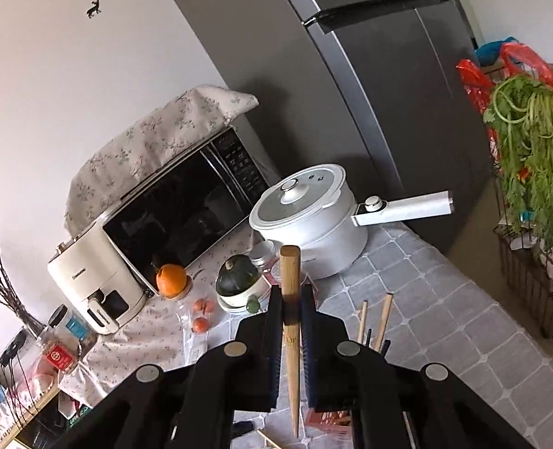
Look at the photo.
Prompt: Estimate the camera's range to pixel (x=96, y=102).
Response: Estimated at 80.3 centimeters.

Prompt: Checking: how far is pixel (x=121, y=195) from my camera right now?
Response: It's 61.8 centimeters away.

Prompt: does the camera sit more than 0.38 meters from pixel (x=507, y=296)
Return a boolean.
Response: true

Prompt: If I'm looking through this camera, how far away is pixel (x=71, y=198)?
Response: I'd estimate 54.4 centimeters.

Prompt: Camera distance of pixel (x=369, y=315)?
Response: Its depth is about 47.4 centimeters.

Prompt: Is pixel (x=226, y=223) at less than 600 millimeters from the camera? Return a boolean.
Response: false

